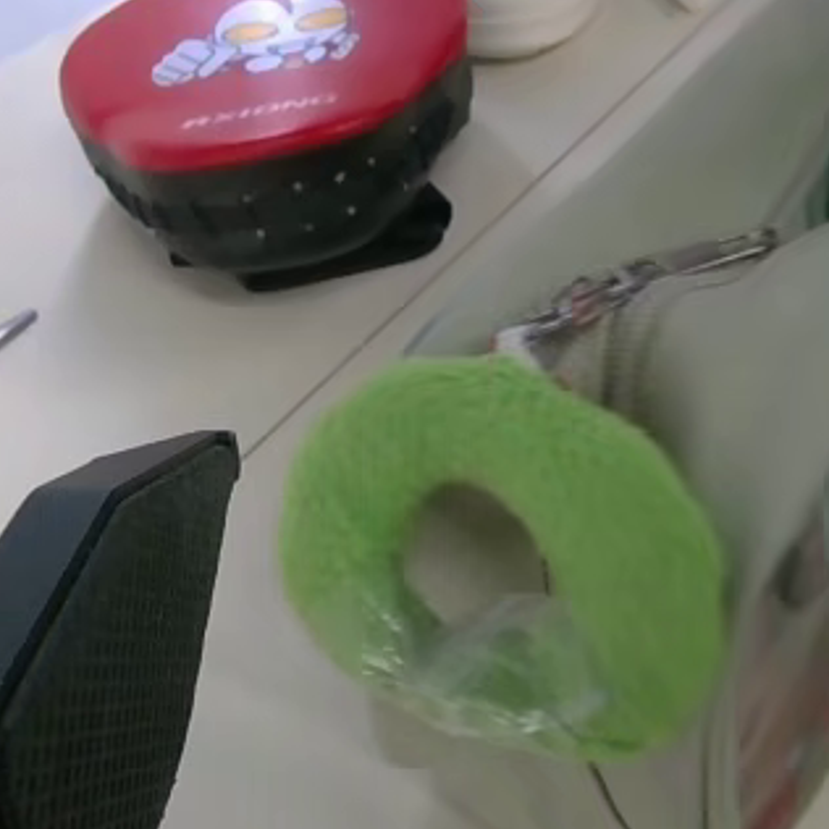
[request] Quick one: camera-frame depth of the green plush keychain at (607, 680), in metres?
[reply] 0.149 metres
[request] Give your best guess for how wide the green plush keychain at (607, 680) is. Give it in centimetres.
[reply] 7.1 centimetres
